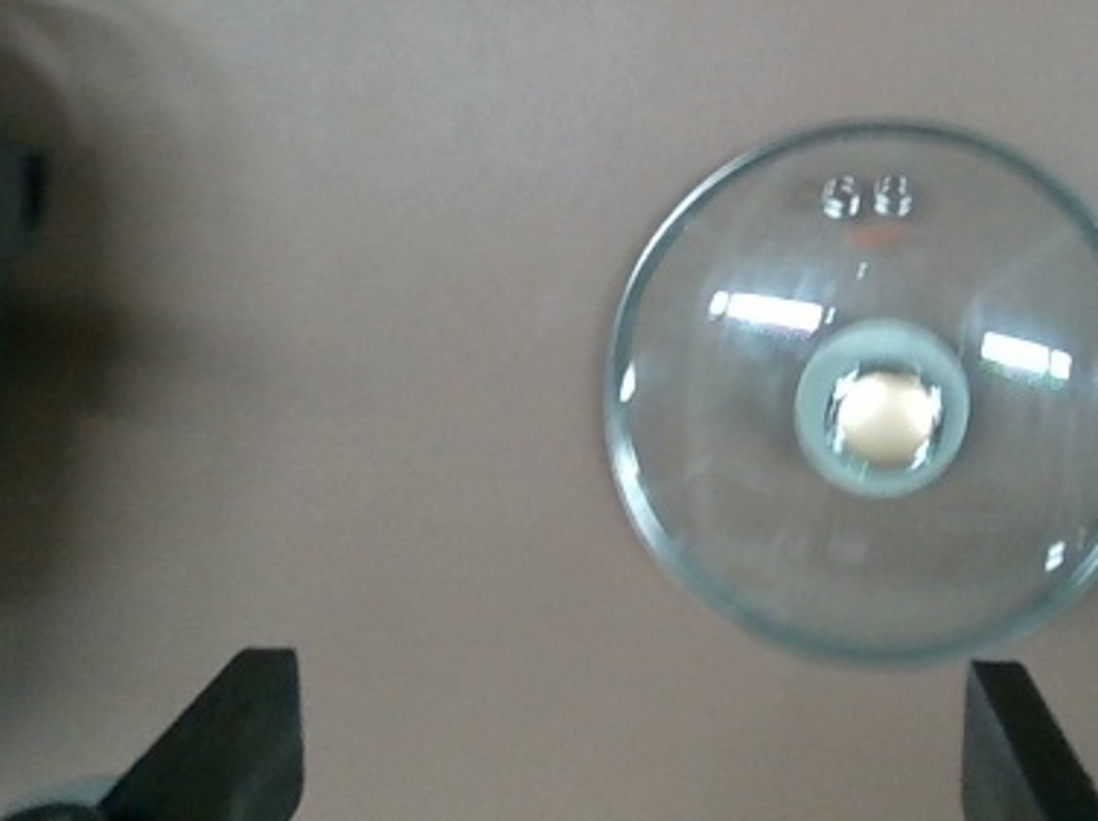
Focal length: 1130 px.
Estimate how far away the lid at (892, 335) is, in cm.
50.4
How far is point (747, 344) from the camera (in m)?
0.503
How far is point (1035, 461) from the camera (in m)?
0.496
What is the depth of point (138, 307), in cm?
52.5
